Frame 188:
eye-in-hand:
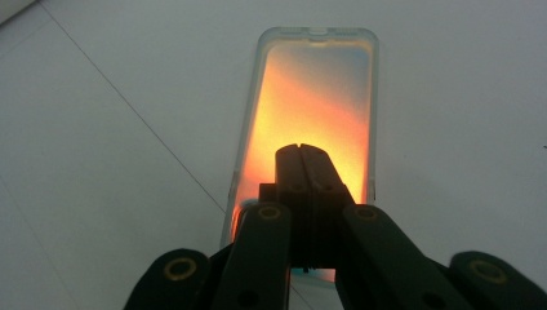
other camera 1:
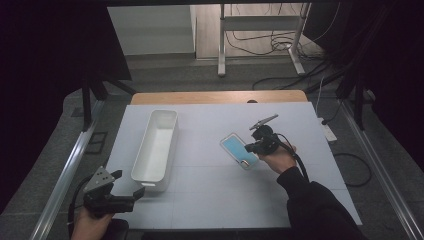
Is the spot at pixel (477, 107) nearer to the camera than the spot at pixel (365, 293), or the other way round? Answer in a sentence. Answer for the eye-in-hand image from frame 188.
Looking at the spot at pixel (365, 293) and the spot at pixel (477, 107), what sits nearer the lens is the spot at pixel (365, 293).
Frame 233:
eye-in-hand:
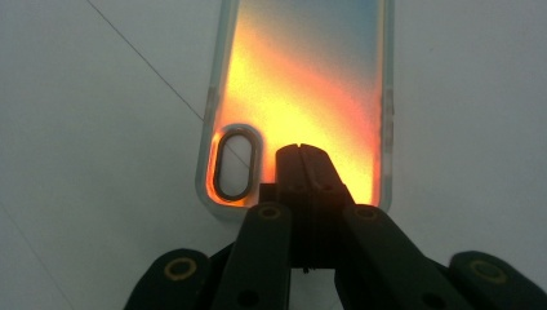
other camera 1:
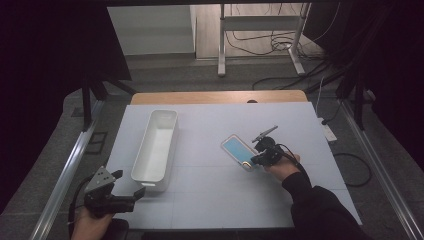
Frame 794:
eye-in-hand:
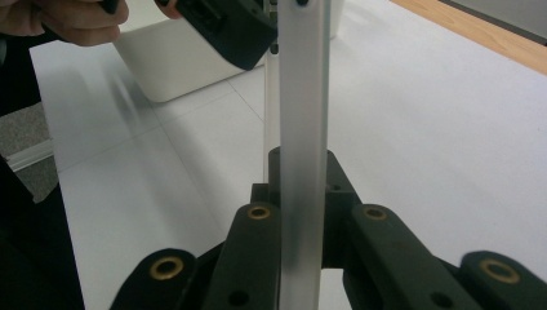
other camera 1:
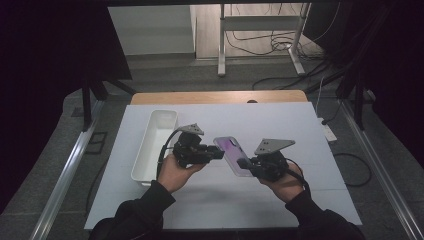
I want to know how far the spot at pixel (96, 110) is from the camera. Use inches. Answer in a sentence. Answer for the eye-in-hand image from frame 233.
The distance from the camera to the spot at pixel (96, 110) comes out to 5.1 in.
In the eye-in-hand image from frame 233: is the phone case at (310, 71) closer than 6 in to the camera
yes
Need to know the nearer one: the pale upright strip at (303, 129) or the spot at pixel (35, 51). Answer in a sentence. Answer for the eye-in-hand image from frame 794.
Weighing the pale upright strip at (303, 129) against the spot at pixel (35, 51) for camera distance, the nearer is the pale upright strip at (303, 129).
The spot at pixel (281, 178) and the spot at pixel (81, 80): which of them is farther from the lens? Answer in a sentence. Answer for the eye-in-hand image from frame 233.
Of the spot at pixel (281, 178) and the spot at pixel (81, 80), the one farther from the camera is the spot at pixel (81, 80).
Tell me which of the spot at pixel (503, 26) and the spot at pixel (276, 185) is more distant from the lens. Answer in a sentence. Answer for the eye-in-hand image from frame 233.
Of the spot at pixel (503, 26) and the spot at pixel (276, 185), the one sitting further away is the spot at pixel (503, 26).
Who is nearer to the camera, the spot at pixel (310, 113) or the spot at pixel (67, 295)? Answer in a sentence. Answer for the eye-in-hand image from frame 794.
Between the spot at pixel (310, 113) and the spot at pixel (67, 295), the one more in the foreground is the spot at pixel (310, 113).
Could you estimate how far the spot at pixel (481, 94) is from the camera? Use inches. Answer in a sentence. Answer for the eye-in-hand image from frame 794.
The distance from the camera to the spot at pixel (481, 94) comes out to 12.1 in.
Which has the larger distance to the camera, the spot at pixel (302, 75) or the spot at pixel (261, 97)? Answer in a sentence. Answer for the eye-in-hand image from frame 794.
Comparing the spot at pixel (302, 75) with the spot at pixel (261, 97), the object at greater depth is the spot at pixel (261, 97).
